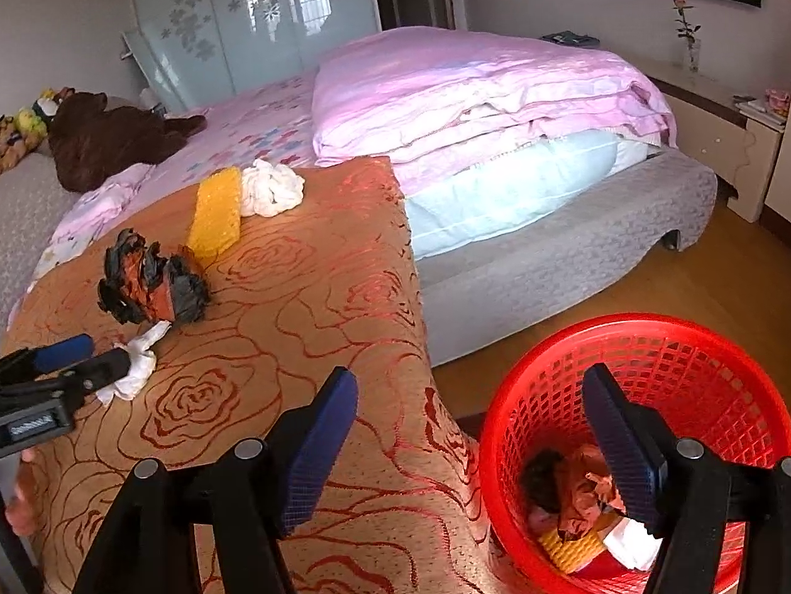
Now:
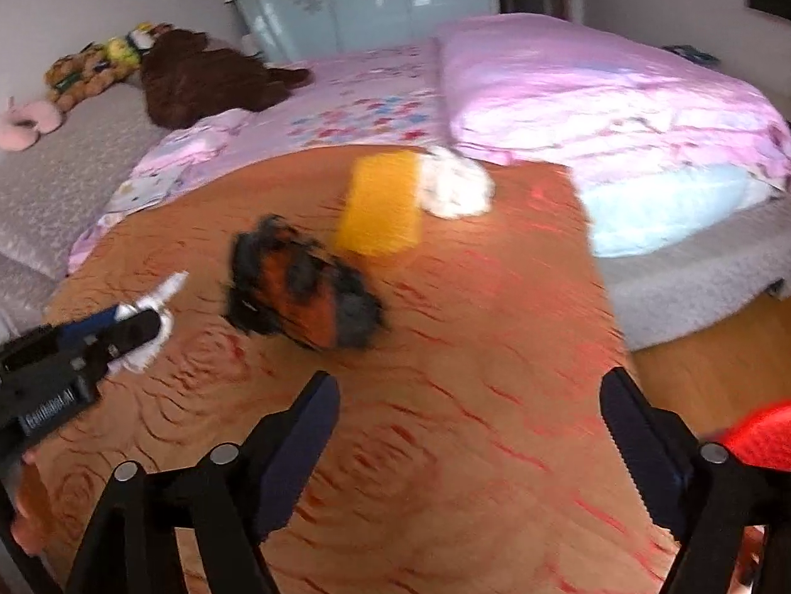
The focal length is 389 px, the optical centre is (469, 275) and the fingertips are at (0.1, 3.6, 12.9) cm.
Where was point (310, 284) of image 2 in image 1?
[154, 275]
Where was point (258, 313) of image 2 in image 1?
[128, 307]
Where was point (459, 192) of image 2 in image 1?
[275, 193]
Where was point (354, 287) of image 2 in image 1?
[182, 270]
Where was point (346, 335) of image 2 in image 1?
[181, 309]
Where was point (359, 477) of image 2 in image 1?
[190, 409]
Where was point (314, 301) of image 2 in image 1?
[158, 287]
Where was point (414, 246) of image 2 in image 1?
[240, 241]
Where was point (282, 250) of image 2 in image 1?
[134, 252]
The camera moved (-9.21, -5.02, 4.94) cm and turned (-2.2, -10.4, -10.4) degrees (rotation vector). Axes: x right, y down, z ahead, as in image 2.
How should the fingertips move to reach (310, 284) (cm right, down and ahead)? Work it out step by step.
Same point in image 1: (154, 275)
Lens distortion: too large to triangulate
Estimated depth ≈ 19.5 cm
Right of the camera ≈ -8.5 cm
Down from the camera ≈ 0.5 cm
From the fingertips = (right, down, depth) - fingertips = (-8.5, 0.5, 19.5) - (0.1, 3.6, 12.9) = (-8.6, -3.1, 6.6) cm
Between the fingers? no
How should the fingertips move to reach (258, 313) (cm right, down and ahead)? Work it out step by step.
Same point in image 1: (128, 307)
Lens distortion: too large to triangulate
Estimated depth ≈ 19.7 cm
Right of the camera ≈ -12.0 cm
Down from the camera ≈ 2.2 cm
From the fingertips = (right, down, depth) - fingertips = (-12.0, 2.2, 19.7) - (0.1, 3.6, 12.9) = (-12.1, -1.4, 6.8) cm
Between the fingers? no
